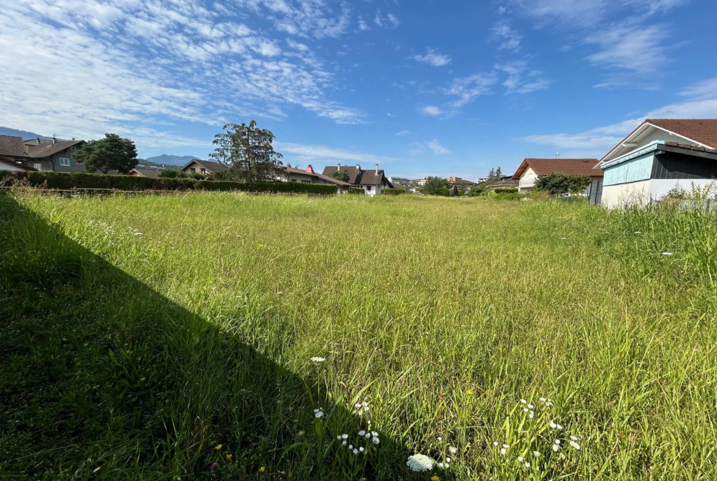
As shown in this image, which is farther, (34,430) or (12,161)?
(12,161)

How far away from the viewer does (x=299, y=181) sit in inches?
1833

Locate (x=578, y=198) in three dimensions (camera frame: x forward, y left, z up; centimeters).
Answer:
(1352, -1079, 204)

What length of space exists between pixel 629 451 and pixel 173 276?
358 centimetres

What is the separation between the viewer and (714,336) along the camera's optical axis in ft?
6.52

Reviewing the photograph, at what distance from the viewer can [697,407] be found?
141 centimetres

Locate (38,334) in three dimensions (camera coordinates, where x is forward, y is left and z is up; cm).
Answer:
(179, 208, -61)

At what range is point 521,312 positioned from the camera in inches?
95.9

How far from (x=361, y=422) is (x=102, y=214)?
707 cm

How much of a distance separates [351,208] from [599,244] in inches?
333

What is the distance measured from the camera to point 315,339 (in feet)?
6.46

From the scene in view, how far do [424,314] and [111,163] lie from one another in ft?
186

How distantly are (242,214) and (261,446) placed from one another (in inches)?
323

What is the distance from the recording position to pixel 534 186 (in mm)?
29625

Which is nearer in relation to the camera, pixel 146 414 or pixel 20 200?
pixel 146 414

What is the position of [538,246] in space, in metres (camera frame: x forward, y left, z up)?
(5.04, -3.28, -0.10)

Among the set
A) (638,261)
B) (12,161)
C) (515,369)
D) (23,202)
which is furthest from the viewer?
(12,161)

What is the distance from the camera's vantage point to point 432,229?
22.7 ft

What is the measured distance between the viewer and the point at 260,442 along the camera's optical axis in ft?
4.15

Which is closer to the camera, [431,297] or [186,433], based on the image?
[186,433]

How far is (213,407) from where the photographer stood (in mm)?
1387

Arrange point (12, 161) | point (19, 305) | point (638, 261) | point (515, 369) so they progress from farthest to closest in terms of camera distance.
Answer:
point (12, 161)
point (638, 261)
point (19, 305)
point (515, 369)

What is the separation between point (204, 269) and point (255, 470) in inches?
95.8
